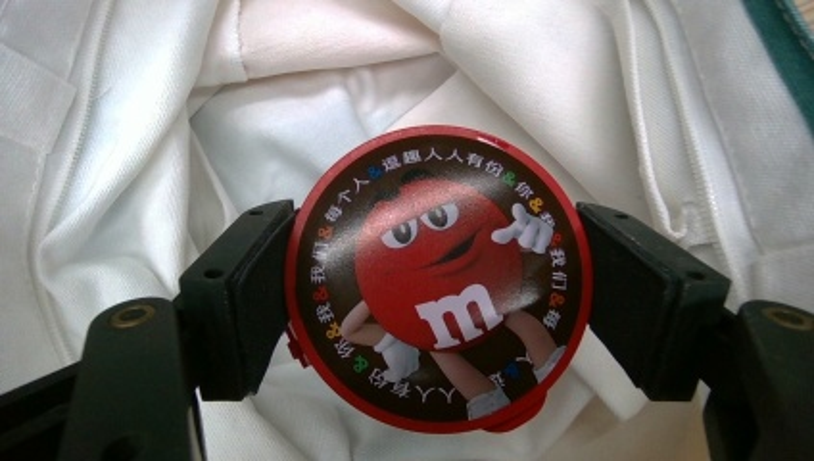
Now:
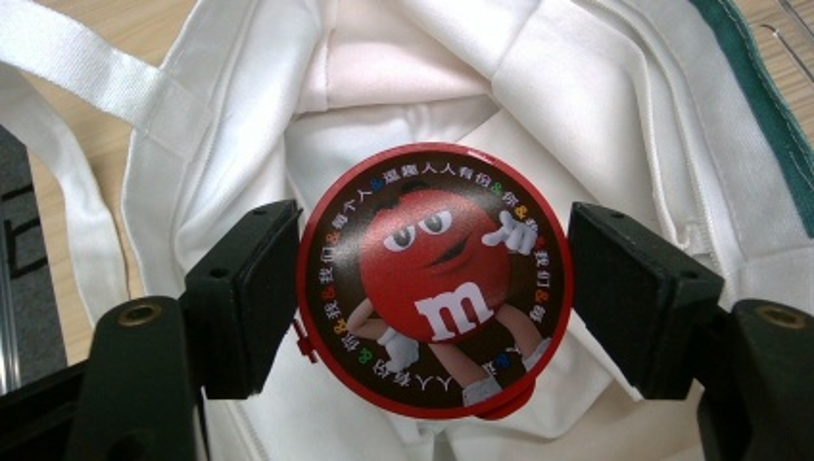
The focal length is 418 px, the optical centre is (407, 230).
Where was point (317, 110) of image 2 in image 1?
[235, 81]
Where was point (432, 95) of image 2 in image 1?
[373, 56]
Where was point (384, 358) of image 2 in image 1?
moved
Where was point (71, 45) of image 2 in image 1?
out of view
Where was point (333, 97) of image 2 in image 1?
[250, 63]
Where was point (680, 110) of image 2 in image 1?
[672, 59]
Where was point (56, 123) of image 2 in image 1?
out of view
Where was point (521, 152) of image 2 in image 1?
[482, 122]
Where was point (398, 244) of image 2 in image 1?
moved
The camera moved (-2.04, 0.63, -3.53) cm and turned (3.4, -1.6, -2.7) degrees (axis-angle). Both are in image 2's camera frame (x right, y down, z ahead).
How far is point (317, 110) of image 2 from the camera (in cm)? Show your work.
Match in image 1: (235, 81)
Lens distortion: small
Corrected for the turn = (235, 81) rotated by (-3.4, 1.6, 2.7) degrees = (258, 102)
Parallax in x = 258 - 317 = -59 px
Pixels from centre = 258 - 407 = -149 px
Depth = (focal length * move right - pixels from centre * move ahead) / parallax = (418 * (-2.04) - (-149) * (-3.53)) / (-59) = (-852.72 - 525.97) / (-59) = -1378.69 / (-59) = 23.4 cm
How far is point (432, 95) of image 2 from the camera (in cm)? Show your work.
Match in image 1: (373, 56)
Lens distortion: small
Corrected for the turn = (373, 56) rotated by (-3.4, 1.6, 2.7) degrees = (393, 84)
Parallax in x = 393 - 432 = -39 px
Pixels from centre = 393 - 407 = -14 px
Depth = (focal length * move right - pixels from centre * move ahead) / parallax = (418 * (-2.04) - (-14) * (-3.53)) / (-39) = (-852.72 - 49.42) / (-39) = -902.14 / (-39) = 23.1 cm
